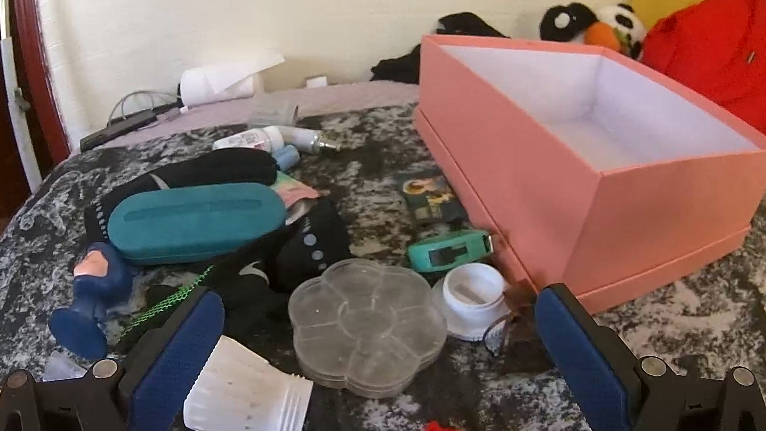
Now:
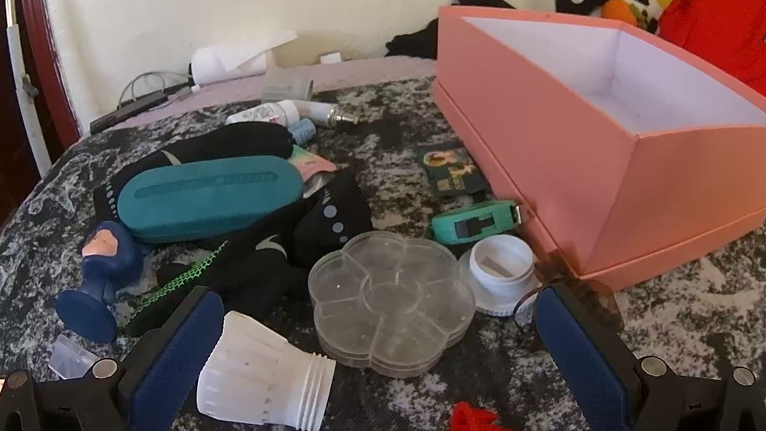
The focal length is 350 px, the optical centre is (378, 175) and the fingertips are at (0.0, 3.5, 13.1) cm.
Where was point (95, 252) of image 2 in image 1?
[86, 272]
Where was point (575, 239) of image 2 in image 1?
[546, 268]
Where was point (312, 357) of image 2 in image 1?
[291, 377]
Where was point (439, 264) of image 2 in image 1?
[414, 290]
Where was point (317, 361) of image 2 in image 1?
[296, 381]
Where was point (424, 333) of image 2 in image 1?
[398, 357]
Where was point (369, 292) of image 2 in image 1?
[347, 317]
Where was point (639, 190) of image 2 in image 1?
[606, 223]
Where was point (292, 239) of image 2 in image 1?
[275, 265]
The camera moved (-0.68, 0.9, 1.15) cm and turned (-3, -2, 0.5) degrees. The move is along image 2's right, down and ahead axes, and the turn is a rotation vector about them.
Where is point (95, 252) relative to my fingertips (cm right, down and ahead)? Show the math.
Same point in image 1: (86, 272)
Lens distortion: too large to triangulate
Depth by eye: about 19.7 cm
Right of the camera: about -21.5 cm
Down from the camera: about 5.9 cm
From the fingertips = (right, down, depth) - fingertips = (-21.5, 5.9, 19.7) - (0.0, 3.5, 13.1) = (-21.5, 2.4, 6.6) cm
If I closed now, would that point be between the fingertips? no
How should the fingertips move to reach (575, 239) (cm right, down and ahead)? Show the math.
Same point in image 1: (546, 268)
Lens distortion: too large to triangulate
Depth by eye: about 17.8 cm
Right of the camera: about 11.5 cm
Down from the camera: about 3.7 cm
From the fingertips = (right, down, depth) - fingertips = (11.5, 3.7, 17.8) - (0.0, 3.5, 13.1) = (11.5, 0.2, 4.7) cm
If I closed now, would that point be between the fingertips? no
